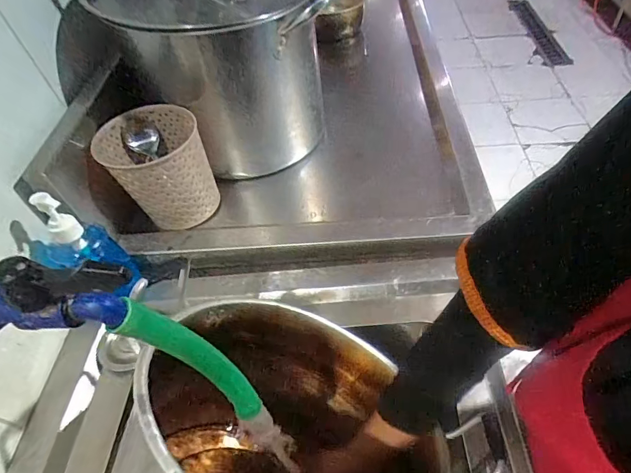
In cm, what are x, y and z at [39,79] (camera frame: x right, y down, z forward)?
(-35.2, -19.9, 59.8)

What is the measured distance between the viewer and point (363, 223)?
624 mm

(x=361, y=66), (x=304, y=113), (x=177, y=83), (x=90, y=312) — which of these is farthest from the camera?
(x=361, y=66)

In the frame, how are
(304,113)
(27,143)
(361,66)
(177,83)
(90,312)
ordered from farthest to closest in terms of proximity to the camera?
(361,66) > (304,113) > (177,83) > (27,143) > (90,312)

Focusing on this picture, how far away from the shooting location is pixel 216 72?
62.4 centimetres

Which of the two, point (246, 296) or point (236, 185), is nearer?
point (246, 296)

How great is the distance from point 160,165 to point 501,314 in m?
0.468

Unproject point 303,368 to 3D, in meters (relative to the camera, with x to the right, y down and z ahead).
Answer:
(-0.015, 0.184, 0.555)

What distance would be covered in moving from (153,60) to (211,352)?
0.487 m

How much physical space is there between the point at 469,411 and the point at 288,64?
0.543 m

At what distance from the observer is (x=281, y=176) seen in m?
0.758

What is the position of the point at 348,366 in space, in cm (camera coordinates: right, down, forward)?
(4.6, 17.9, 54.1)

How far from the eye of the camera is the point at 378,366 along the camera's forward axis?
0.511m

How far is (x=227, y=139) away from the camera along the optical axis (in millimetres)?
697

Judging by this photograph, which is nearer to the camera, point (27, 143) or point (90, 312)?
point (90, 312)

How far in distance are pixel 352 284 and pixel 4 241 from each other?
443mm

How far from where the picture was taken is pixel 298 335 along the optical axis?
1.767 feet

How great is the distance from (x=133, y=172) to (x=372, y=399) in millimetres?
437

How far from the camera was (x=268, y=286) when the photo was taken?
59.2 centimetres

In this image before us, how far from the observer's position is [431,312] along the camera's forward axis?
548 millimetres

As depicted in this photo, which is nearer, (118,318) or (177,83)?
(118,318)

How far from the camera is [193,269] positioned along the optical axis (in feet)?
2.115

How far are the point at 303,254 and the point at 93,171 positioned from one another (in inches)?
12.89
